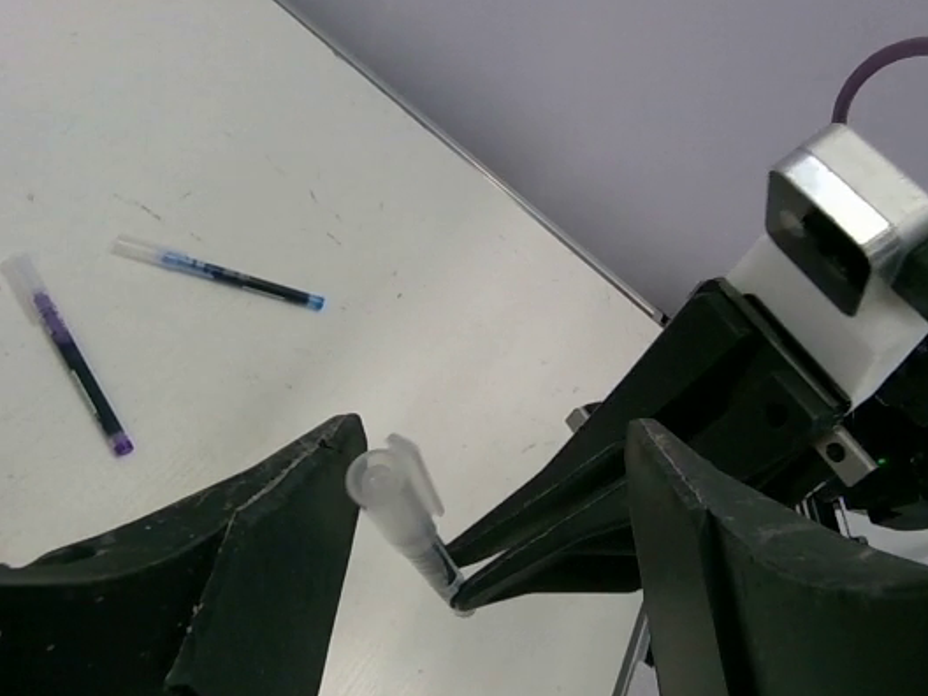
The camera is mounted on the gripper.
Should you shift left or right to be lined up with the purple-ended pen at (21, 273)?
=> Left
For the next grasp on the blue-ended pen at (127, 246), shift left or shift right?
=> Left
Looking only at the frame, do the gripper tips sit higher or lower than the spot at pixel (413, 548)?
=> Higher
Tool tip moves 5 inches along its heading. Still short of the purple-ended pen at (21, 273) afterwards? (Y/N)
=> Y
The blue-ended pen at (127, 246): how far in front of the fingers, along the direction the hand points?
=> 0.260 metres
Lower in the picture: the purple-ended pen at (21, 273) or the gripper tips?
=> The gripper tips
